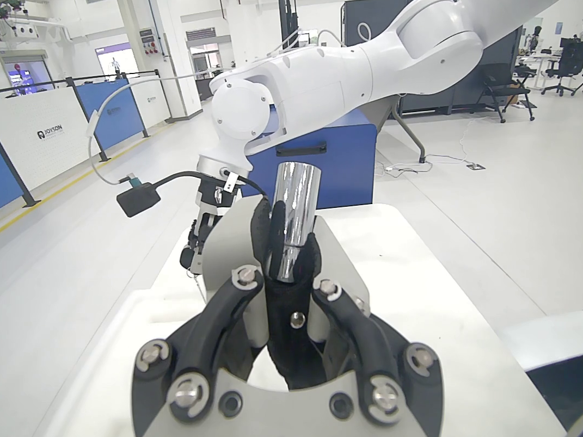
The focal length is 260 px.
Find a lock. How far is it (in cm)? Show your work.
Pixel: (292, 218)
Endpoints: (284, 281), (300, 163)
Size in pixels = sqrt((300 - 284)^2 + (281 - 163)^2) = 119 px
Physical size: about 5.7 cm
Distance from the camera = focal length * physical size / size in pixels = 260 * 5.7 / 119 = 12.5 cm
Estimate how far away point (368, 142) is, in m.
0.705
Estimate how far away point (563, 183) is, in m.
1.964
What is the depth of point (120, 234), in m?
1.984
